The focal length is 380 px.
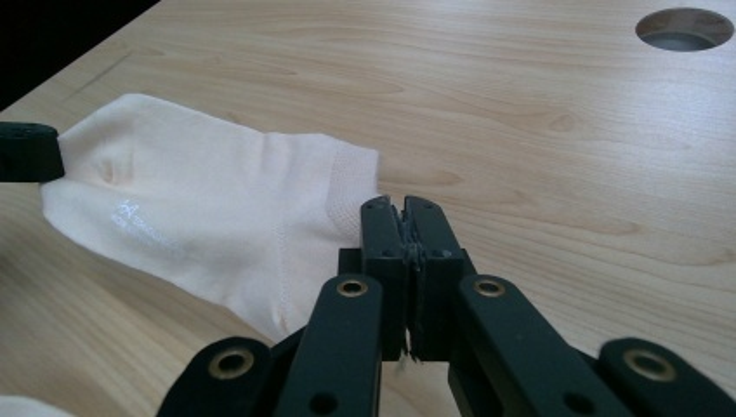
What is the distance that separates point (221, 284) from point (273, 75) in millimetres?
229

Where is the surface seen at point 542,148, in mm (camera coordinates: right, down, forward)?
(96, -33, 206)

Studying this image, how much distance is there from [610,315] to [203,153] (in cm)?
18.0

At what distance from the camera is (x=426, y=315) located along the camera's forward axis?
0.251 ft

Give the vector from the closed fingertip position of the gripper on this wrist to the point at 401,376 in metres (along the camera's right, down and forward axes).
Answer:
(0.005, 0.062, 0.040)

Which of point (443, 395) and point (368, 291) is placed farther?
point (443, 395)

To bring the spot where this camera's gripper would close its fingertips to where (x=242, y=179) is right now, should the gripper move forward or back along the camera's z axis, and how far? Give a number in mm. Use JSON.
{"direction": "forward", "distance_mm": 31}

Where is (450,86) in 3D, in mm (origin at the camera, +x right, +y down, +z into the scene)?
(56, -82, 254)

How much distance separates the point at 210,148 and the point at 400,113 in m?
0.129

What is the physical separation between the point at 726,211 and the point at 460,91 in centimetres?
15.0

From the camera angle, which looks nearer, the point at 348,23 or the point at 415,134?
the point at 415,134

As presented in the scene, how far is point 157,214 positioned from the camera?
0.140m

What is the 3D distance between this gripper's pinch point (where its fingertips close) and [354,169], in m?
0.026

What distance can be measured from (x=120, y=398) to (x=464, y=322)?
182 mm

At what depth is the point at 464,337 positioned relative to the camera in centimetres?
7.2

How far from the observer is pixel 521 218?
0.602 feet

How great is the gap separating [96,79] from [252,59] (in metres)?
0.184

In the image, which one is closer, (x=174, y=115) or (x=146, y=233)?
(x=146, y=233)

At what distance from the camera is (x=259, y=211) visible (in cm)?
12.6

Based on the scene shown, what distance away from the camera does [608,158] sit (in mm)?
193

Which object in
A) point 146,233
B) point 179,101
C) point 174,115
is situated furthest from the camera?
point 179,101

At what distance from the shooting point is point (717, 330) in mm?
138

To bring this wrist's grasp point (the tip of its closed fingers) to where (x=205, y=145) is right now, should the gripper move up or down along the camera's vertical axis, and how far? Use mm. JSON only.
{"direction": "up", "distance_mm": 34}

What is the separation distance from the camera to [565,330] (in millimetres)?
149

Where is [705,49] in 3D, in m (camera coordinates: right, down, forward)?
(0.204, -0.096, 0.227)

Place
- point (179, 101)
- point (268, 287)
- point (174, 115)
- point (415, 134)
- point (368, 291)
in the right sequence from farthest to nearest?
point (179, 101)
point (415, 134)
point (174, 115)
point (268, 287)
point (368, 291)

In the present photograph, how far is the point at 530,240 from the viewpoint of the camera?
176 millimetres
